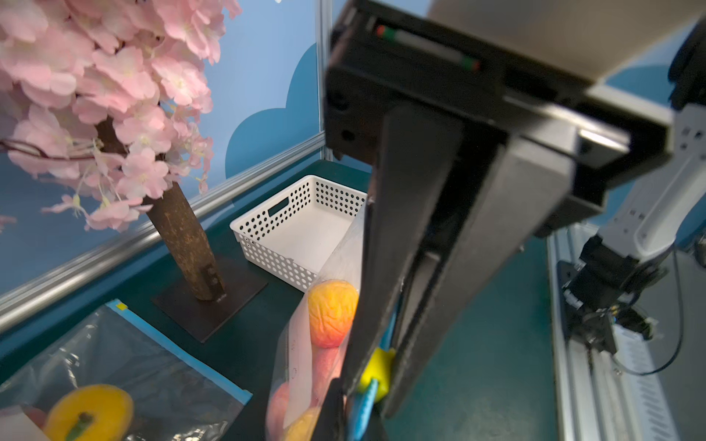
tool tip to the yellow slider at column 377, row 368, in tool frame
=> right: 0.010 metres; up: 0.012 metres; back: 0.004 metres
